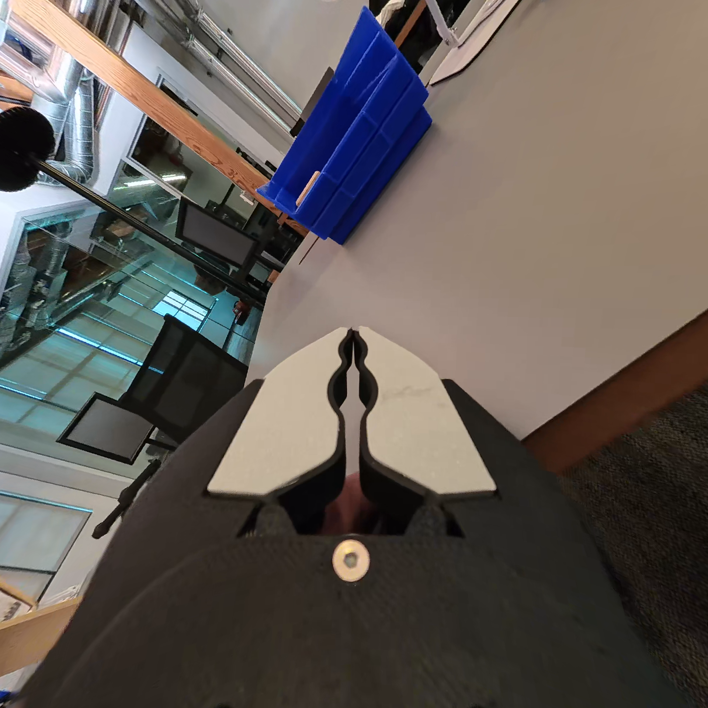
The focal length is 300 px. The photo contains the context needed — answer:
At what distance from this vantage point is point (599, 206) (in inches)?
4.84

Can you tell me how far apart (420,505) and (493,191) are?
0.201 metres

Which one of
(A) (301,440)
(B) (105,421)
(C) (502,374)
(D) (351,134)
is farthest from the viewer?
(B) (105,421)

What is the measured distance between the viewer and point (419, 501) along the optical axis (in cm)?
6.4

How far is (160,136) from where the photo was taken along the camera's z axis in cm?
346.3

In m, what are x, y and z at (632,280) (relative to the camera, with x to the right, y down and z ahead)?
(0.093, -0.025, 0.099)

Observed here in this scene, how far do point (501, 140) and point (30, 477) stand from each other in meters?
5.699

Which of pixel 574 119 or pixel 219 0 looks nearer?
pixel 574 119

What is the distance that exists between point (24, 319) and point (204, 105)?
12.386 feet

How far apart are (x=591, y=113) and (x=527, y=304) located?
118mm

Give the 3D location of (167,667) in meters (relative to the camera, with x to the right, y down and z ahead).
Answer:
(-0.024, 0.041, 0.039)

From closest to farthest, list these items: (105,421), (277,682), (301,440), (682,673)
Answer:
(277,682) → (301,440) → (682,673) → (105,421)

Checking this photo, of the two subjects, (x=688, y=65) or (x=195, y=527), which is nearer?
(x=195, y=527)

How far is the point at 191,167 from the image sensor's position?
3.687 metres

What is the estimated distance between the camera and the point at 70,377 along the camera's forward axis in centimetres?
494.8

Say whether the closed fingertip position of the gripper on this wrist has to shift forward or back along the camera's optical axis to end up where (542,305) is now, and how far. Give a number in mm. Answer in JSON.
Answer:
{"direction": "back", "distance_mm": 21}

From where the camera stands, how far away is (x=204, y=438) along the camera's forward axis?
7.5cm

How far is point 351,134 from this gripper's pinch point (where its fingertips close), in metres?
0.319

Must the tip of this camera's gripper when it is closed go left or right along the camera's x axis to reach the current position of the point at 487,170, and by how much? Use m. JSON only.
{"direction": "right", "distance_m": 0.094}

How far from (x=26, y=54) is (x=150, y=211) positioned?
6.984 ft

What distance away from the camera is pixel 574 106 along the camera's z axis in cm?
16.8

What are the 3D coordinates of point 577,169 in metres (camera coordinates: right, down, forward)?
(0.108, -0.089, 0.143)

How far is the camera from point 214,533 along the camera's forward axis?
5.6 cm

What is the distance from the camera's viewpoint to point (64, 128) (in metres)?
2.711

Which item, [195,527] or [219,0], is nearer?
[195,527]

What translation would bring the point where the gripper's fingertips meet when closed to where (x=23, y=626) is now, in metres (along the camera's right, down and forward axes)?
(-0.505, 0.426, 0.311)

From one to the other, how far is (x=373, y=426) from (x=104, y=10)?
12.041ft
